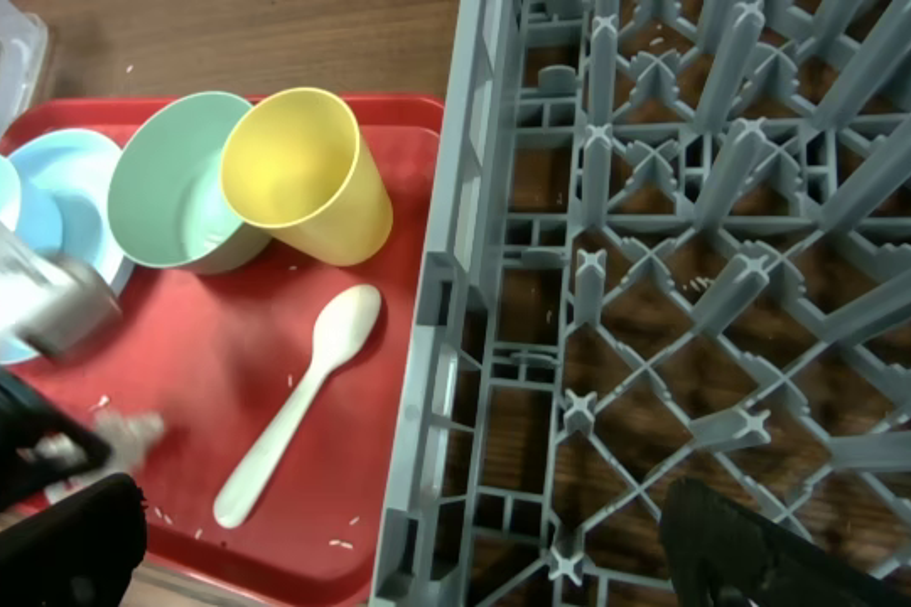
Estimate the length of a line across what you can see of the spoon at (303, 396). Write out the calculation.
Real size ≈ 15.6 cm
Endpoints: (230, 527), (366, 286)
Size in pixels = √((366 - 230)² + (527 - 286)²) = 277 px
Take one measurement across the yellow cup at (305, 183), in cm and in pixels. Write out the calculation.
Real size ≈ 7.3 cm
Endpoints: (237, 213), (370, 155)
Size in pixels = √((370 - 237)² + (213 - 155)²) = 145 px
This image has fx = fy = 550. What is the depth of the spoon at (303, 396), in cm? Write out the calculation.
Distance = focal length × real size / size in pixels = 550 × 15.6 / 277 = 31.0 cm
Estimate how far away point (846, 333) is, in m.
0.222
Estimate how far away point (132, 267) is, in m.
0.379
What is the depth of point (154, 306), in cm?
37.2
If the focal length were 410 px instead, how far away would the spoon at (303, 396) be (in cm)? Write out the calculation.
Distance = focal length × real size / size in pixels = 410 × 15.6 / 277 = 23.1 cm
